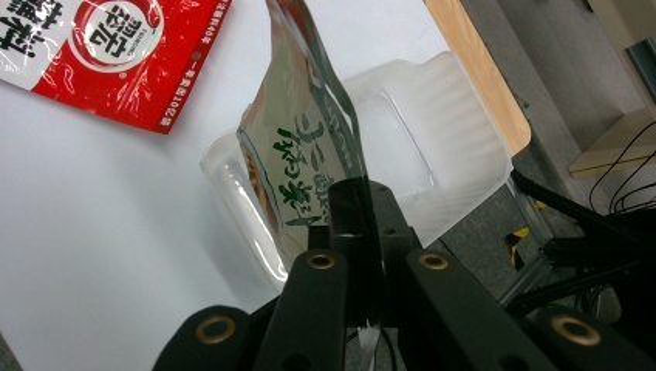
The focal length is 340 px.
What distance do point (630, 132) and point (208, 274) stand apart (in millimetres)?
1733

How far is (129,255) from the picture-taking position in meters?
0.25

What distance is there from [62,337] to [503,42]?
163.4 cm

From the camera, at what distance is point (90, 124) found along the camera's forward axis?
25.8 centimetres

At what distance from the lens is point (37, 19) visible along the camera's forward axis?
0.26m

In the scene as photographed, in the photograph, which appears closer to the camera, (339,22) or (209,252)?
(209,252)

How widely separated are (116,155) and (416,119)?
11.03 inches

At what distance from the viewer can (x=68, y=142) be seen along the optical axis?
251 millimetres

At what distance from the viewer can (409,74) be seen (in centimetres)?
32.8

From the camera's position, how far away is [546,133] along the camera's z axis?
1379mm

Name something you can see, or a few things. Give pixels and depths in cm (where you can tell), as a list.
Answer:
- packet (304, 166)
- container (432, 146): 35.7 cm

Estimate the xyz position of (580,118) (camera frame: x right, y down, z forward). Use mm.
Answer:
(1129, -301, 1477)

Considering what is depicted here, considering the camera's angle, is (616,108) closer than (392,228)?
No

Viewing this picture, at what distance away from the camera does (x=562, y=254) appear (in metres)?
1.20

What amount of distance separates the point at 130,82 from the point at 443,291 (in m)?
0.29

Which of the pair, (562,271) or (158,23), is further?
(562,271)

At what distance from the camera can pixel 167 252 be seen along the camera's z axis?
0.858 ft

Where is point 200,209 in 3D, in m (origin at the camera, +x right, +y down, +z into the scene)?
(-0.104, 0.019, 0.276)
